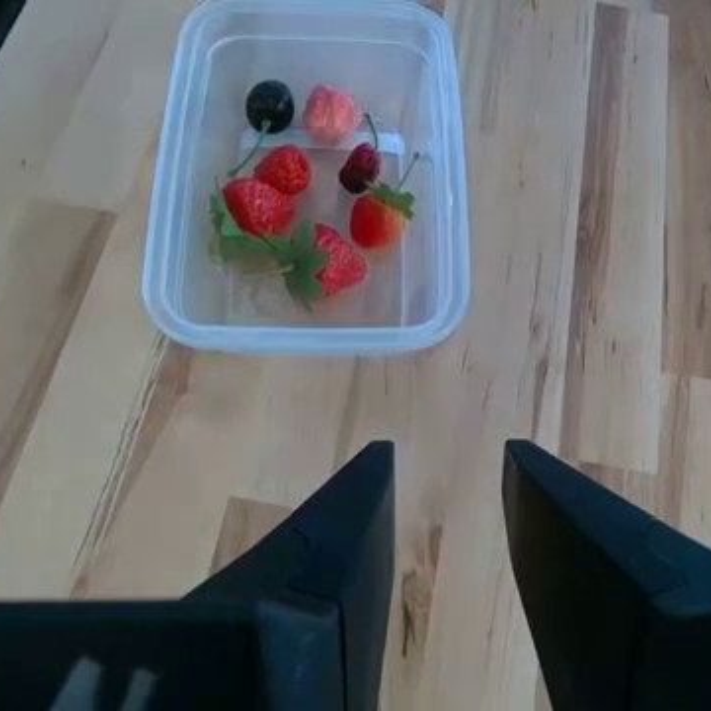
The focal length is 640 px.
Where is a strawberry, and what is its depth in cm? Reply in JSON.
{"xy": [330, 117], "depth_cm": 31.0}
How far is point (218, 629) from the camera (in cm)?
3.5
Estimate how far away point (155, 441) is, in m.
0.268
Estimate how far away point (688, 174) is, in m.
0.327
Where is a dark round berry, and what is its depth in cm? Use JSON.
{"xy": [269, 101], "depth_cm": 31.3}
